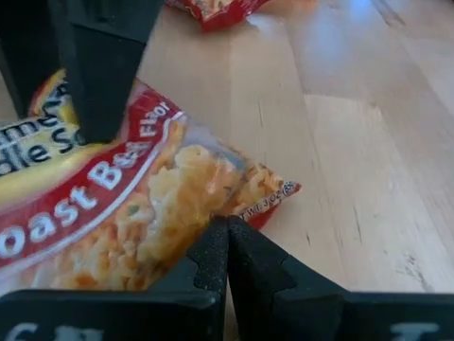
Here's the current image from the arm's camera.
Input: The red-and-yellow Maruchan packet seen at (29, 208) is how far from the camera?
Output: 9.0 cm
Input: How far left or right should I steer the arm to line up with the red-and-yellow Maruchan packet seen at (29, 208)?
Output: 5.9 cm left
Input: In the gripper's own coordinates, how far up or down is the red-and-yellow Maruchan packet seen at (29, 208) from its approach axis?
Output: 1.5 cm up
